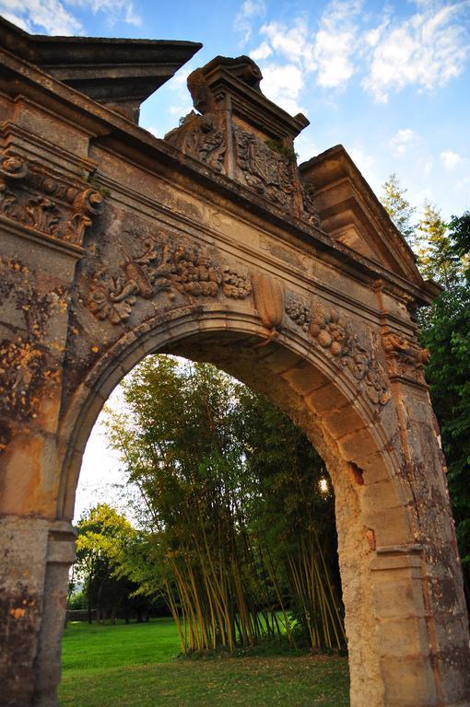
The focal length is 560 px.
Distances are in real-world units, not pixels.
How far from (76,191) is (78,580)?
2924 centimetres

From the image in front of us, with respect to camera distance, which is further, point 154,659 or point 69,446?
point 154,659

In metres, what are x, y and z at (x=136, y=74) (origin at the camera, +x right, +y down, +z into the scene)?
(-0.69, -1.96, 3.94)

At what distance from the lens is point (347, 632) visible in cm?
449

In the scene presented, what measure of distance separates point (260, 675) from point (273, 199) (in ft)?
20.2

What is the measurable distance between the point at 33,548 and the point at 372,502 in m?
3.01

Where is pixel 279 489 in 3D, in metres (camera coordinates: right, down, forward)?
(0.65, 1.97, 8.14)

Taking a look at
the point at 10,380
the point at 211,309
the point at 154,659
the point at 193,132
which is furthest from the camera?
the point at 154,659

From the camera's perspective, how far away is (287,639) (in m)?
9.49

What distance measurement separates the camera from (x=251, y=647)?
957cm

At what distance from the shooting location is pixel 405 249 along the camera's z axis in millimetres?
5973

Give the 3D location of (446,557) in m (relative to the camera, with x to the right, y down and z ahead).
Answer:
(1.79, 1.73, 4.74)

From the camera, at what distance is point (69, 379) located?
297cm

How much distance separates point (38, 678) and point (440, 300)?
26.9 ft

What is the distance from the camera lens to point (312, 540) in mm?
8266

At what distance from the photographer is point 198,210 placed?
4.12 meters

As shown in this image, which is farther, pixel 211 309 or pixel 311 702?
pixel 311 702

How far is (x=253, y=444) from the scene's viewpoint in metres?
8.84

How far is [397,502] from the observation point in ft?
15.0

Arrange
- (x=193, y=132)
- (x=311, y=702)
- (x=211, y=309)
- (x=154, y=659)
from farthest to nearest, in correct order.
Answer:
(x=154, y=659) > (x=311, y=702) > (x=193, y=132) > (x=211, y=309)

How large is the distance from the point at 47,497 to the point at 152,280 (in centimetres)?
153

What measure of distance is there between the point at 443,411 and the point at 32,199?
24.4 ft

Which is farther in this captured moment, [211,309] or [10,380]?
[211,309]
